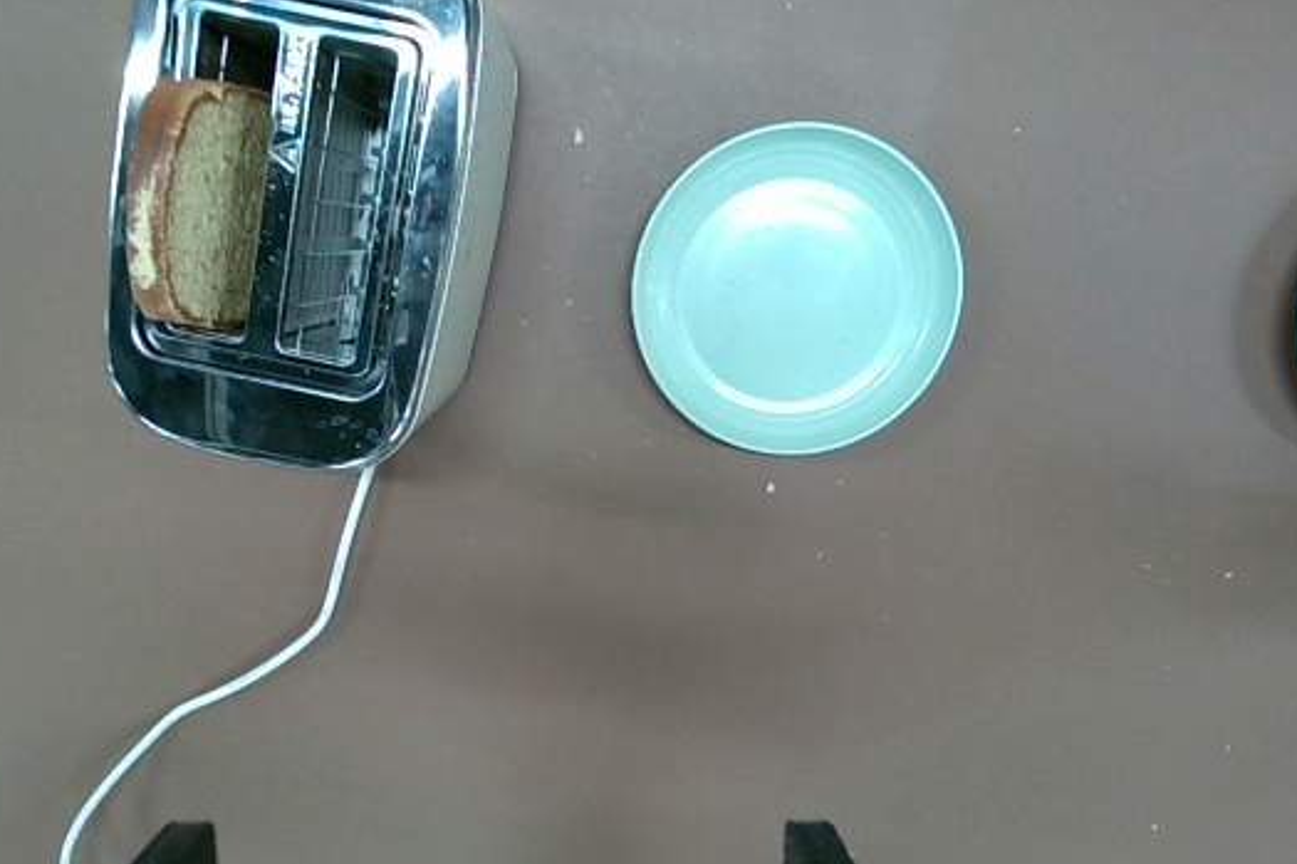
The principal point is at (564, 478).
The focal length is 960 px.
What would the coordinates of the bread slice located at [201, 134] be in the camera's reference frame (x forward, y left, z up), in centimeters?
(39.2, 14.9, 14.1)
